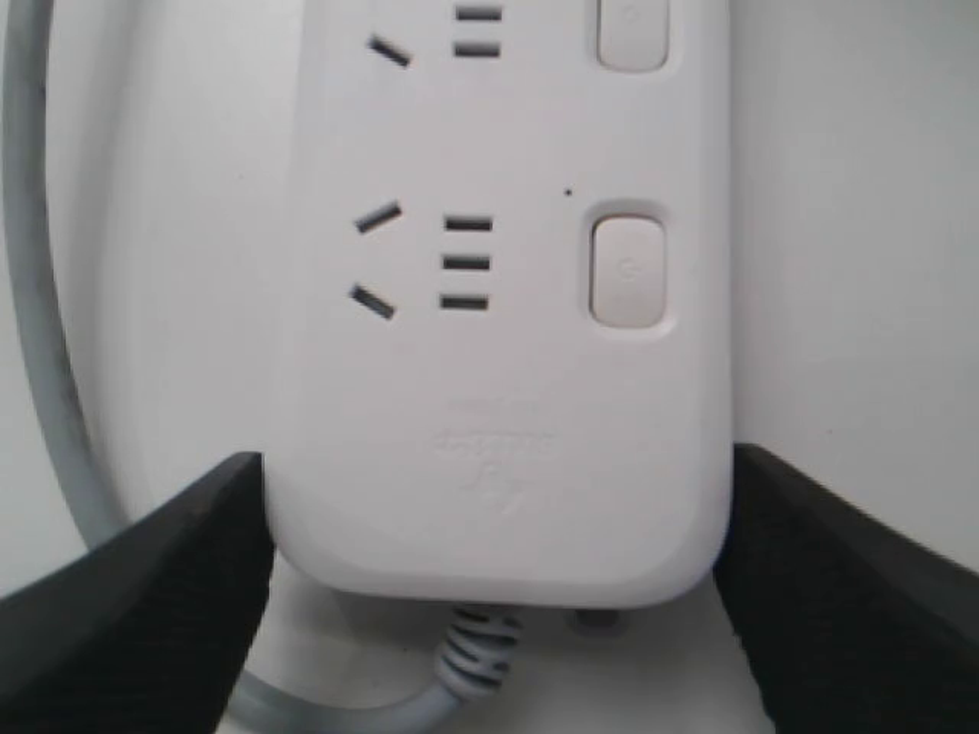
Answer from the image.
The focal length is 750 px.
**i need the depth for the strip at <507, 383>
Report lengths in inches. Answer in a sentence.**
It's about 4.3 inches away.

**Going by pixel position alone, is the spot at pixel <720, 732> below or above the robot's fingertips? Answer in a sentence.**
In the camera image, the spot at pixel <720, 732> is below the robot's fingertips.

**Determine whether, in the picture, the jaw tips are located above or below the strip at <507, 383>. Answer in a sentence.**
The jaw tips appear below the strip at <507, 383> in the picture.

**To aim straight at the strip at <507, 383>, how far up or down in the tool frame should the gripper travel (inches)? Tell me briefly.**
1.0 inches up in the tool frame.

